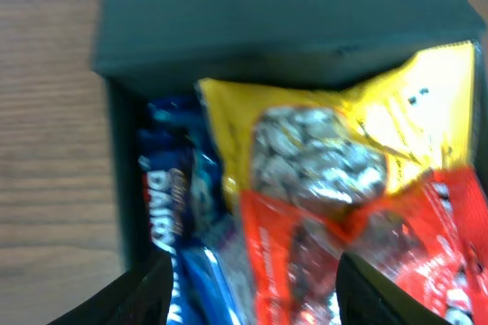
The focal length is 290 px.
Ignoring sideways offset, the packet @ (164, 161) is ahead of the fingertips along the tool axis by 0.066 meters.
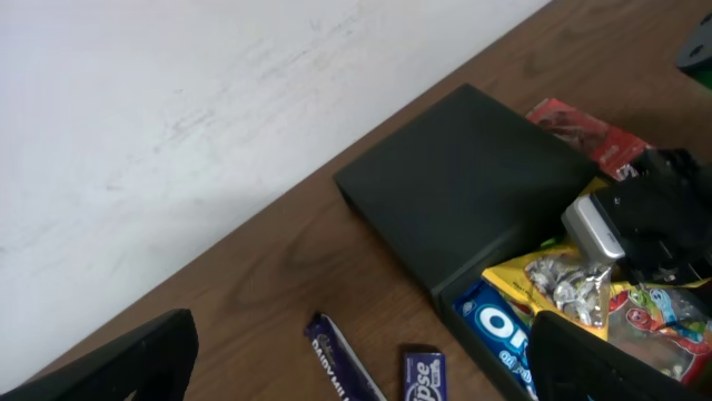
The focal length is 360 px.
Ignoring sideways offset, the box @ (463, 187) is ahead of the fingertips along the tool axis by 0.260 meters.
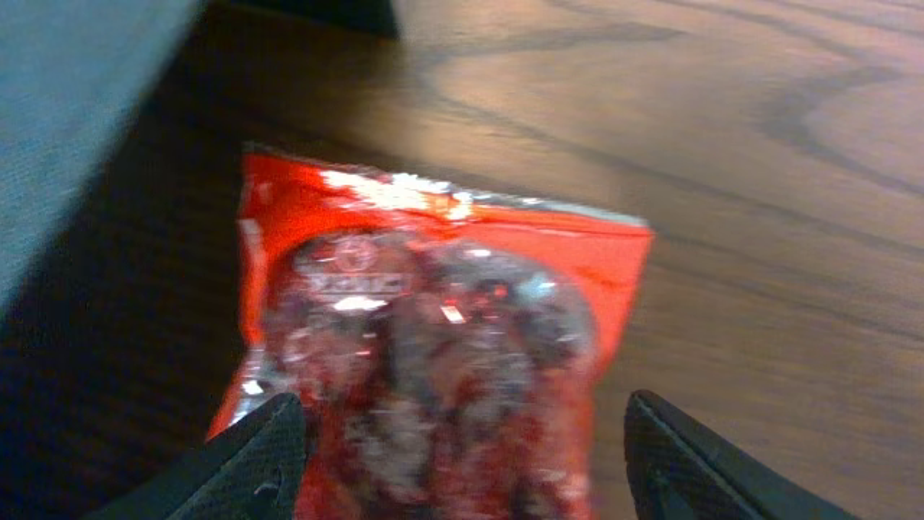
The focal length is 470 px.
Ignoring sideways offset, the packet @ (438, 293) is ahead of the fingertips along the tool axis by 0.021 meters.
